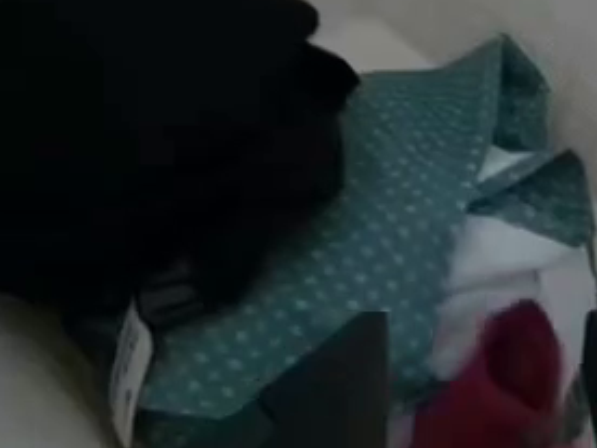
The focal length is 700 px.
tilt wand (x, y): tilt wand not found
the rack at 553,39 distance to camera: not in the image
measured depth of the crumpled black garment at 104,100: 9 in
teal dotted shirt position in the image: 351,239
